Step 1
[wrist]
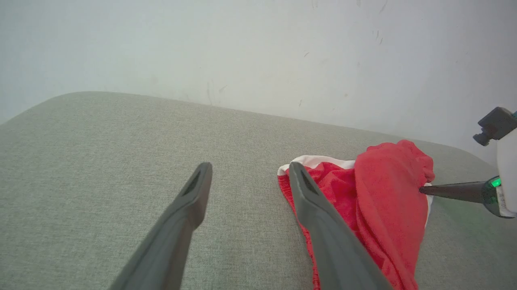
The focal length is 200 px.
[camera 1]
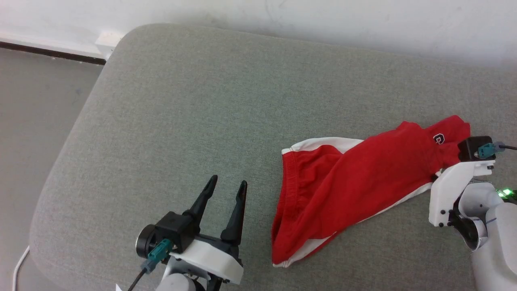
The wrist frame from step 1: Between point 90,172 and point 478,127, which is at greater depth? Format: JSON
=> {"estimate": "point 478,127"}
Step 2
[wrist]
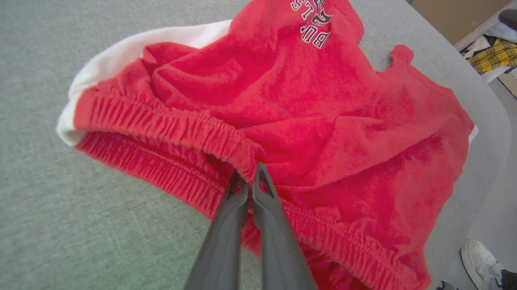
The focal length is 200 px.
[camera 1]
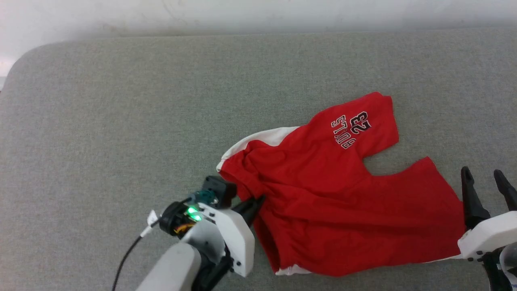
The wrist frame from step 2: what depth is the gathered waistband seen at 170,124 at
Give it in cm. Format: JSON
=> {"estimate_cm": 10.5}
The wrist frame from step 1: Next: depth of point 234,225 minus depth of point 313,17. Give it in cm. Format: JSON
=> {"estimate_cm": -27.1}
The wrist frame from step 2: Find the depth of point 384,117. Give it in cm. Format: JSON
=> {"estimate_cm": 19.0}
